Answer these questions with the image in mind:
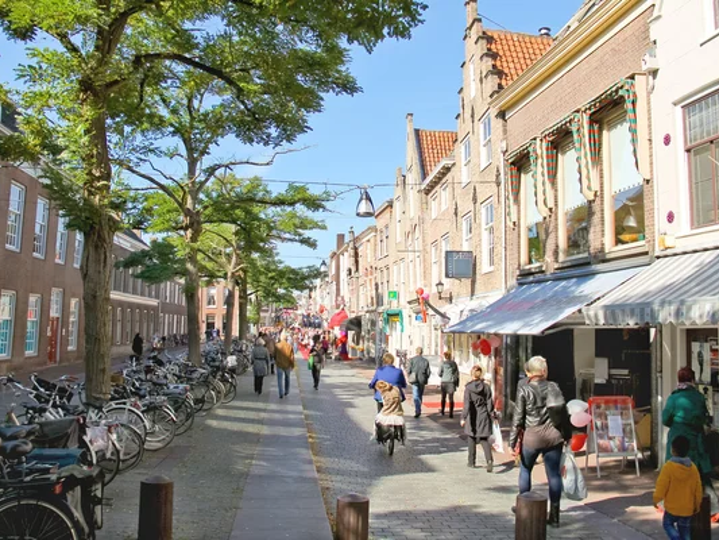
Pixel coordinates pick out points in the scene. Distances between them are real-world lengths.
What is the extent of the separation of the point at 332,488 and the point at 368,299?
119 feet

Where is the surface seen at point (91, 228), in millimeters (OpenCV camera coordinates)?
(-3848, -590, 9054)

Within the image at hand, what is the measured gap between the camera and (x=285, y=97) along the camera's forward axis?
11.0 meters

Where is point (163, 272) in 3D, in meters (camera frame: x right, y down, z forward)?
(-7.03, 0.07, 22.66)

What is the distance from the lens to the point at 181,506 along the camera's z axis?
6573 millimetres

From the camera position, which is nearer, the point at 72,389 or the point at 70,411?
the point at 70,411

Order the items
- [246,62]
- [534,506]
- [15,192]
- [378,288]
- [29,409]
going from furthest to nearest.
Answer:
[378,288] → [15,192] → [246,62] → [29,409] → [534,506]

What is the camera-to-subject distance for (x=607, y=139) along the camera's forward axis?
11.2 m

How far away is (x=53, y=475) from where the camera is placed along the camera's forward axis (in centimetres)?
445

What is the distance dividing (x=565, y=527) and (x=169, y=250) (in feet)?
63.8

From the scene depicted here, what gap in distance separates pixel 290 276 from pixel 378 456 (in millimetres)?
28010

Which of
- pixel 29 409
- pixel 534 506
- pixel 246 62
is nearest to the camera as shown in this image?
pixel 534 506

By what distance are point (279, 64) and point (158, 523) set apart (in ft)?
22.9

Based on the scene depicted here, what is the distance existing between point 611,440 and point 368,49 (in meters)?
6.31

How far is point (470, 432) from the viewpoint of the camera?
936cm

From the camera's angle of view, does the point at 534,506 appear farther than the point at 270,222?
No

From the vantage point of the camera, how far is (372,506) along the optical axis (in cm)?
699

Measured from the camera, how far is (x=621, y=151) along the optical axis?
10.8 meters

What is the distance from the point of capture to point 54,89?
827 centimetres

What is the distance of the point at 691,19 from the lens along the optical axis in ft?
29.0

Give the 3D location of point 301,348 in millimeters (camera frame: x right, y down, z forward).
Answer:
(-4782, 6510, 51872)

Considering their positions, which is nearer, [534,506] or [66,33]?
[534,506]

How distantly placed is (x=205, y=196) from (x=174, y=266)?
3.09m
